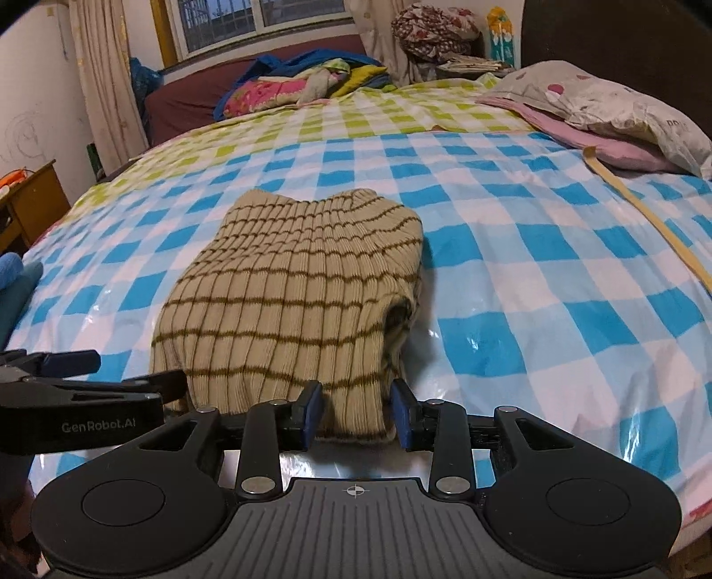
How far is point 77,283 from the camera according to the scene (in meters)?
0.360

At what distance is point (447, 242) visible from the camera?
297 mm

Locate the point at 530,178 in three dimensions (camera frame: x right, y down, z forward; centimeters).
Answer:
(24.9, -18.6, 40.6)

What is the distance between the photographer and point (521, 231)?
30.4cm

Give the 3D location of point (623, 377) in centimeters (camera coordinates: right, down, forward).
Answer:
(18.6, 4.9, 17.3)

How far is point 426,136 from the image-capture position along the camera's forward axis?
60.2 centimetres

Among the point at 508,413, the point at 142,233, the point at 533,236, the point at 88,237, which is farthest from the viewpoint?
the point at 88,237

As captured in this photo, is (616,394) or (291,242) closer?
(616,394)

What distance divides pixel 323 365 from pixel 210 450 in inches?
4.12

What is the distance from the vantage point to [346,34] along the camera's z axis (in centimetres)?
162.5

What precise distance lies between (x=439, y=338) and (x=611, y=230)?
277mm

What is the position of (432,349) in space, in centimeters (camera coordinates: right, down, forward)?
(5.2, 2.8, 22.4)

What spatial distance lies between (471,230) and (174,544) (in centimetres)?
32.4

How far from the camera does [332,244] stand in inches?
9.64

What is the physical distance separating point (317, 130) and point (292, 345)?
27.19 inches

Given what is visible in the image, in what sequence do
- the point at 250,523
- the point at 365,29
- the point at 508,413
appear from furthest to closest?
the point at 365,29
the point at 508,413
the point at 250,523

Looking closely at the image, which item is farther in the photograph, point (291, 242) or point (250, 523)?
point (291, 242)

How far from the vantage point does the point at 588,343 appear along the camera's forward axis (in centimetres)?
20.3

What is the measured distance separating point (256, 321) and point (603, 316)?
264 mm

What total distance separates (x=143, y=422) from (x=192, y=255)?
27.4 cm

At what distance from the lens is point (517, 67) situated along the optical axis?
4.141ft

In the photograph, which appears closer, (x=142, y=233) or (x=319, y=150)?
(x=142, y=233)

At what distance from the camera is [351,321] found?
18.5cm
